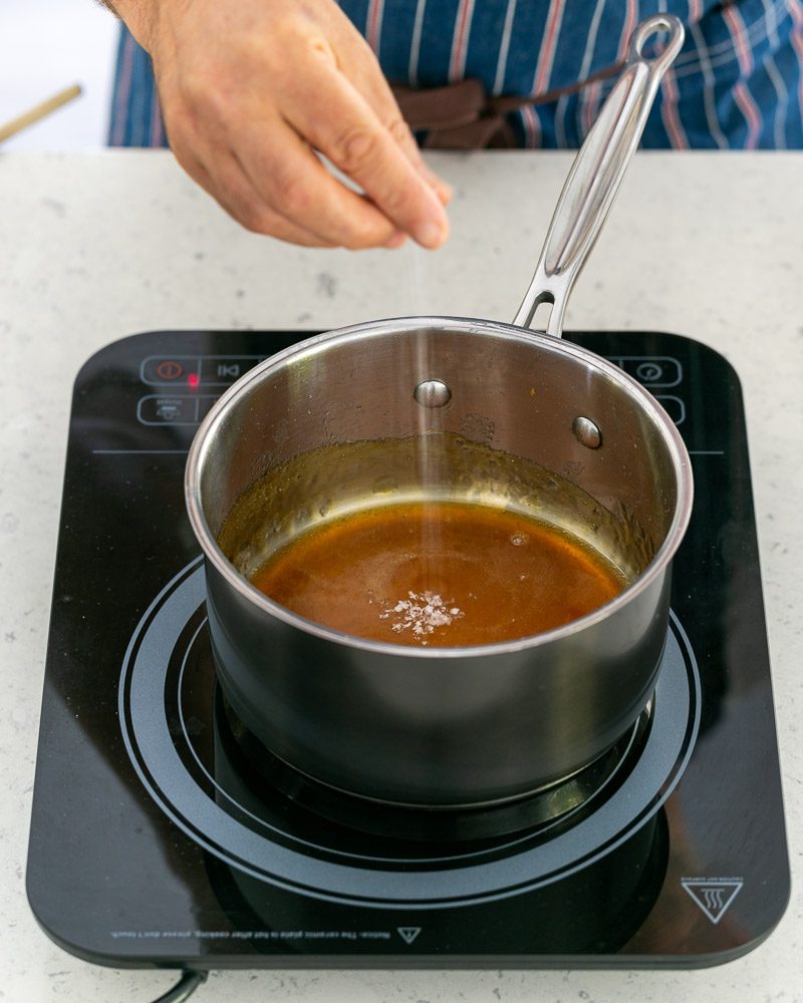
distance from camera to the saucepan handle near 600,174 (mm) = 779
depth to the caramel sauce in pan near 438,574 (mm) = 785
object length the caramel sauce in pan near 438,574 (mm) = 145
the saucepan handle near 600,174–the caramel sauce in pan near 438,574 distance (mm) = 168
